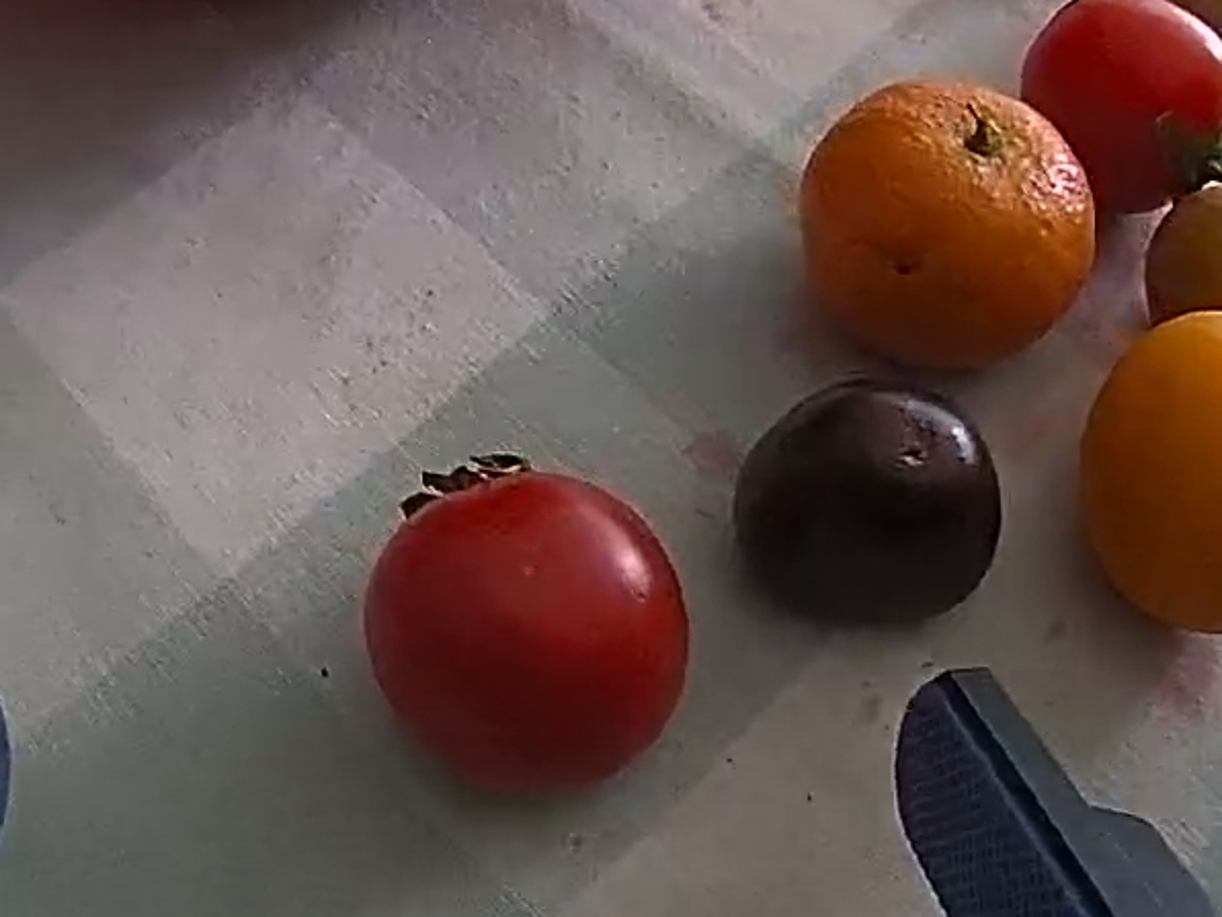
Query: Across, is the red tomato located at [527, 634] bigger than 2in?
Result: No.
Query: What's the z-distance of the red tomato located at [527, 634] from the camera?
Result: 11.5cm.
